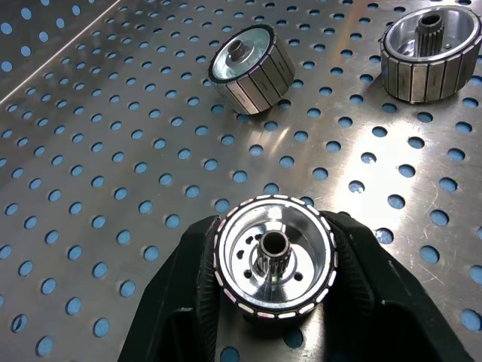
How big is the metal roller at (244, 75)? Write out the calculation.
True size ≈ 3.7 cm
Edges: (220, 91), (285, 50)
Apparent size = √((285 - 220)² + (91 - 50)²) = 77 px
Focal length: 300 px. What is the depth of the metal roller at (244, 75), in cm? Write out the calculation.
Distance from the camera = focal length × true size / apparent size = 300 × 3.7 / 77 = 14.4 cm
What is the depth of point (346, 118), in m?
0.140
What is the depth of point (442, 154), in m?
0.122
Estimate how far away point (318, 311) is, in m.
0.095
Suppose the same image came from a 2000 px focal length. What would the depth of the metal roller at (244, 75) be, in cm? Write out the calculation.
Distance from the camera = focal length × true size / apparent size = 2000 × 3.7 / 77 = 96.1 cm
